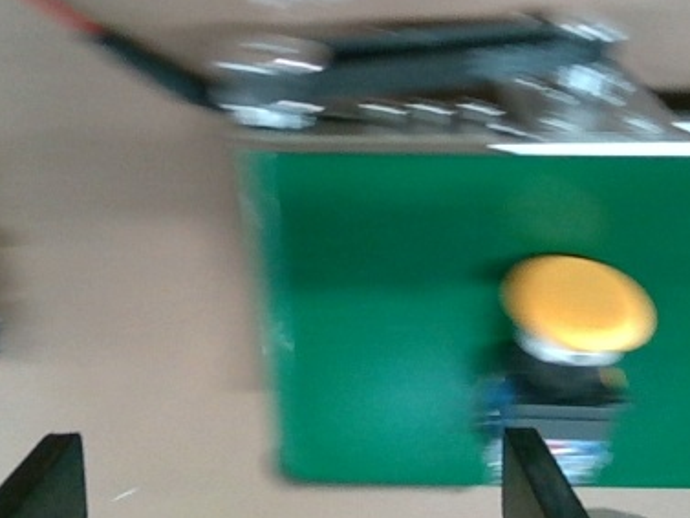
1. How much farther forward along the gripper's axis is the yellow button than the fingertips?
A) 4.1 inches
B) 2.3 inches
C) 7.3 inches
B
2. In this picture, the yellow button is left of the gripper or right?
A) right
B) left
A
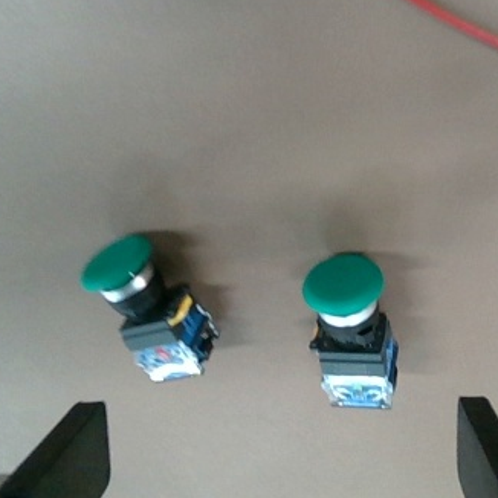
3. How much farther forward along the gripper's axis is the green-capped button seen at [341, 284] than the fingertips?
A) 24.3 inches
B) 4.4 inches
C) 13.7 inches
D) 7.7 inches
B
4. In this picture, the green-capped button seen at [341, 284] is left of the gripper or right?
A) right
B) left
A
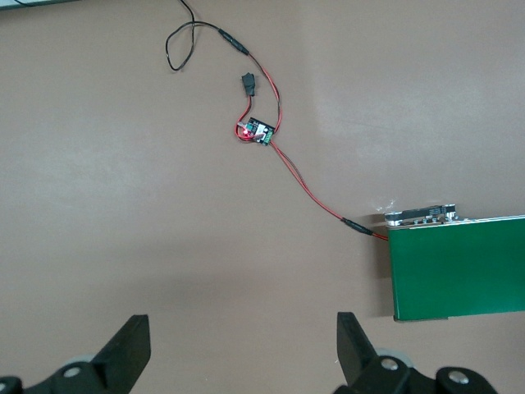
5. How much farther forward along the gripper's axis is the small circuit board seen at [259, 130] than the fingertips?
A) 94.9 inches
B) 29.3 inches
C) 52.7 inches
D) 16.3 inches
D
